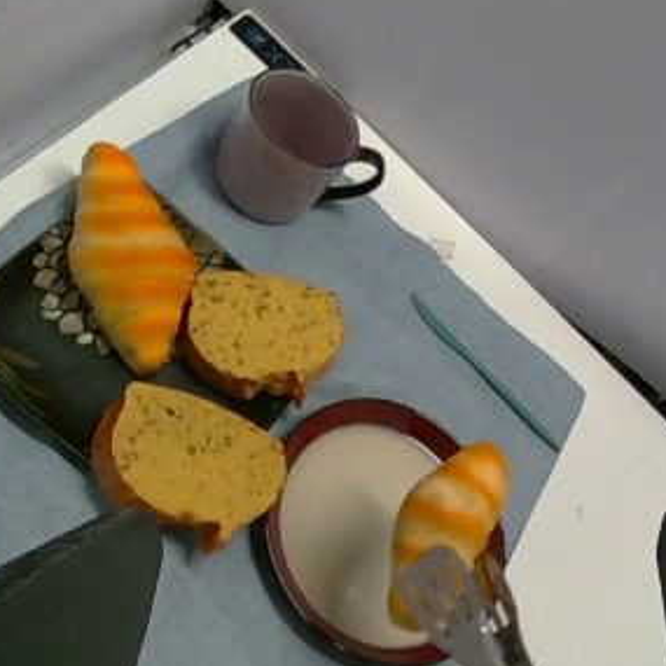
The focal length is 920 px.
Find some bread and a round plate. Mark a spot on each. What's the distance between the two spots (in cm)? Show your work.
Bread: pixel (171, 454), depth ≈ 56.6 cm
Round plate: pixel (358, 452), depth ≈ 69.2 cm
Gap in the image plane ≈ 10.5 cm
Depth gap = 69.2 - 56.6 = 12.6 cm
Straight-line distance = √(gap in the image plane² + depth gap²) = √(10.5² + 12.6²) = 16.4 cm
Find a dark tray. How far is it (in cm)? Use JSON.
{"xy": [22, 330], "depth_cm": 57.4}
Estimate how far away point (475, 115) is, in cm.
80.5
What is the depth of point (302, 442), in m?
0.662
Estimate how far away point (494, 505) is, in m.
0.591
